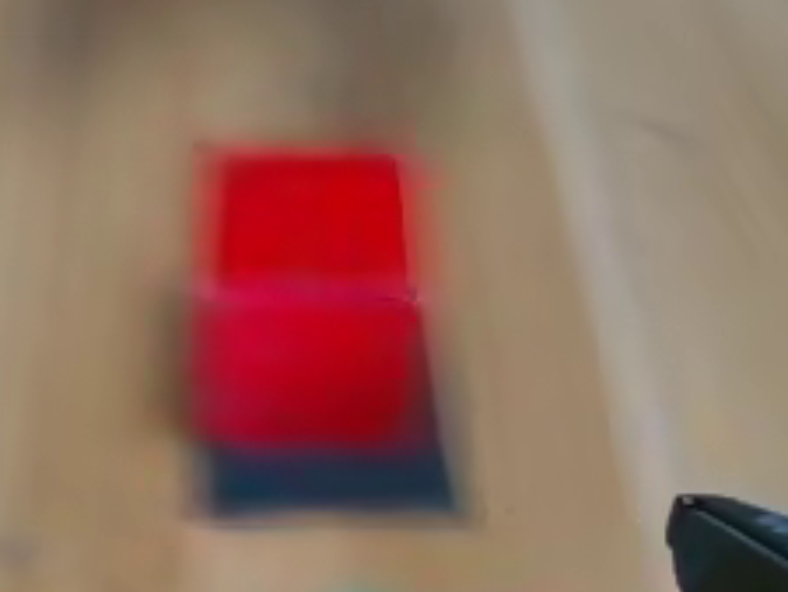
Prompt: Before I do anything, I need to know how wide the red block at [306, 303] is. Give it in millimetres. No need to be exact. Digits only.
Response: 39

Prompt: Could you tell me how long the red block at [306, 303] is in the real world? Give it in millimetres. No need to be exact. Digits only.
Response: 57

